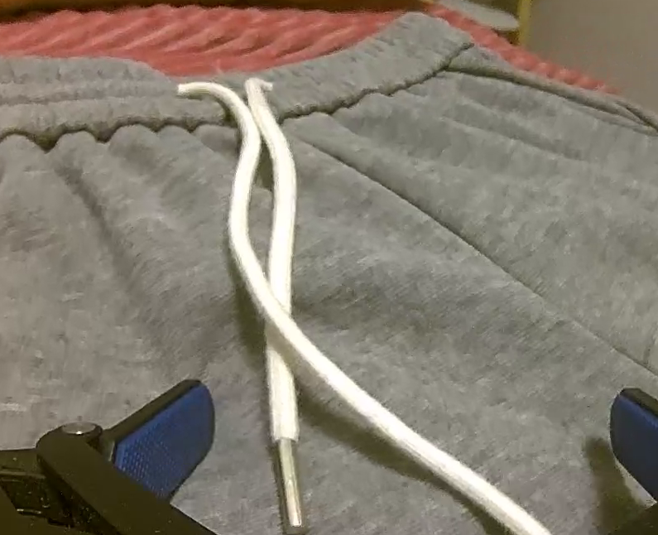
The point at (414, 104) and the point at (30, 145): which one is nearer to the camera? The point at (30, 145) is nearer the lens.
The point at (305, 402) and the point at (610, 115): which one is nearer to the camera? The point at (305, 402) is nearer the lens.
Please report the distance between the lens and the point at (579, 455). I'd say 5.8 in.
